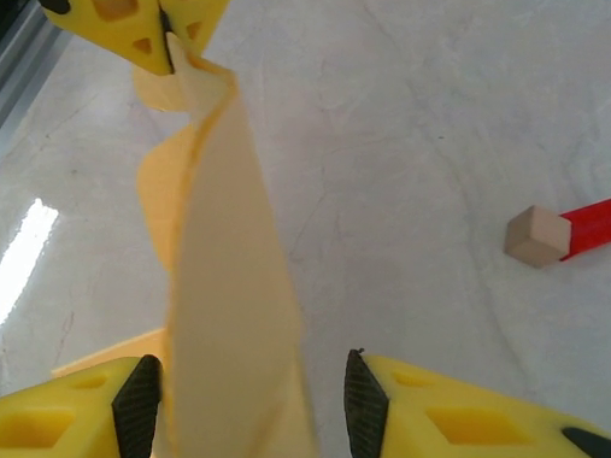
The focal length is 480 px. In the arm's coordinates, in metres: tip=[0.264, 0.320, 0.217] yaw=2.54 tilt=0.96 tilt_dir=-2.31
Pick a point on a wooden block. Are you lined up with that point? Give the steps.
Wooden block: pixel (536, 240)
Spot straight below the gripper: (182, 430)
Error right in the picture ~ 0.242 m
Error up in the picture ~ 0.120 m
Picture right, in the arm's axes = (cos(yaw), sin(yaw)) = (cos(2.54), sin(2.54)) = (-0.824, 0.566)
Picture up, in the arm's axes = (-sin(yaw), cos(yaw)) = (-0.566, -0.824)
Move = error right * picture right + error up * picture up = 0.242 * (-0.824, 0.566) + 0.120 * (-0.566, -0.824) = (-0.267, 0.038) m
Goal = tip + move = (0.264, 0.320) + (-0.267, 0.038) = (-0.003, 0.358) m
Length of the move = sqrt((-0.267)**2 + 0.038**2) = 0.270 m
Lined up (within 0.02 m)? 0.270 >= 0.02, so no
